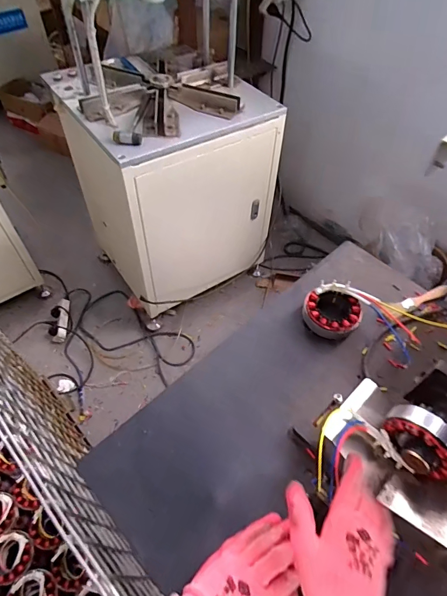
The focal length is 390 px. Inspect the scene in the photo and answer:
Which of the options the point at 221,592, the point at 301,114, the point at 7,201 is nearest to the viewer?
the point at 221,592

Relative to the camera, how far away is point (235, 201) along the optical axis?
129.0cm

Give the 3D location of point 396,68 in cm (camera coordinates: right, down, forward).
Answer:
(65.1, -86.3, 145.0)

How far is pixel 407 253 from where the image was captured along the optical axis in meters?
1.267

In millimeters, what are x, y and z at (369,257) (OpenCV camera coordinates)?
(270, -75, 715)

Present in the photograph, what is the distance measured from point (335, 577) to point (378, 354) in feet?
1.143

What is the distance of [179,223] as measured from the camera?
1223 millimetres

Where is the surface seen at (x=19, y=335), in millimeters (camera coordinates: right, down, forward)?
(-765, 140, 1447)

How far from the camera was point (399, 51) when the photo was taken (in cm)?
141.6

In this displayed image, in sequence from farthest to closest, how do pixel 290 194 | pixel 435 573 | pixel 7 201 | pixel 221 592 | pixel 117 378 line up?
pixel 290 194, pixel 117 378, pixel 7 201, pixel 435 573, pixel 221 592

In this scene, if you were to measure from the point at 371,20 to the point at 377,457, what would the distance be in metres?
1.534

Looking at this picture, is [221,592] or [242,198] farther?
[242,198]

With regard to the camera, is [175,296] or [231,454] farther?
[175,296]

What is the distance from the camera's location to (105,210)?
132.9cm

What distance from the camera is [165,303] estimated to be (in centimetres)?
145.6

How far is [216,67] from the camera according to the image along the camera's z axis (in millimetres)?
1219

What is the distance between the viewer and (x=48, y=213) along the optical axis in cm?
146.5

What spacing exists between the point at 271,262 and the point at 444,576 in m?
1.381

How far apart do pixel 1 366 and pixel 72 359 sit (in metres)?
0.628

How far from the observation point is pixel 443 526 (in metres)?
0.413

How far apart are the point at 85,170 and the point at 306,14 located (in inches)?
38.26

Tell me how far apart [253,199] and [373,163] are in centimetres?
69.3

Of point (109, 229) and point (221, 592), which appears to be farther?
point (109, 229)
